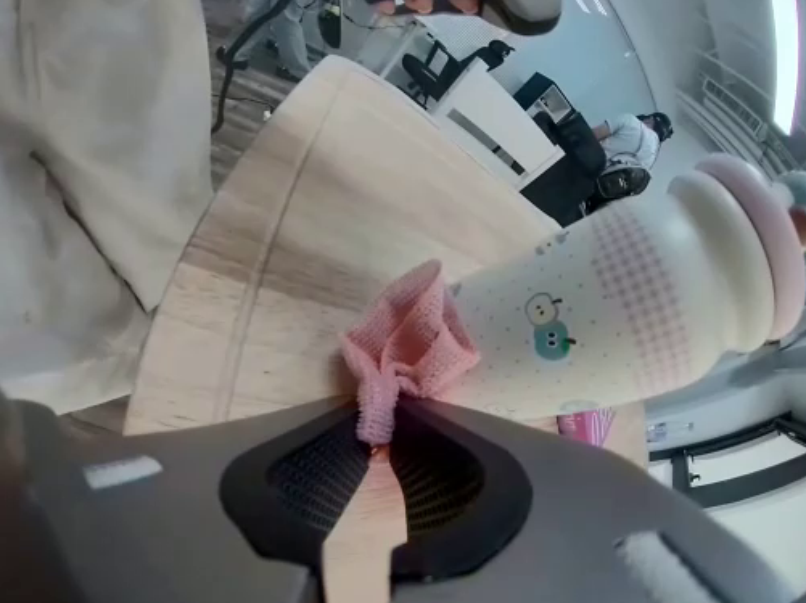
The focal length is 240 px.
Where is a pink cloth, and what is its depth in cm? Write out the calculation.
Pixel: (409, 344)
Edge pixels: (366, 313), (438, 393)
Size in the image = sqrt((438 - 366)^2 + (393 - 313)^2) = 108 px
Real size ≈ 5.1 cm
Depth = focal length * real size / size in the image = 240 * 5.1 / 108 = 11.3 cm
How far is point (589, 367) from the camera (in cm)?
6.2
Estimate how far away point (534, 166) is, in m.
0.576
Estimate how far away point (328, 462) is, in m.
0.072
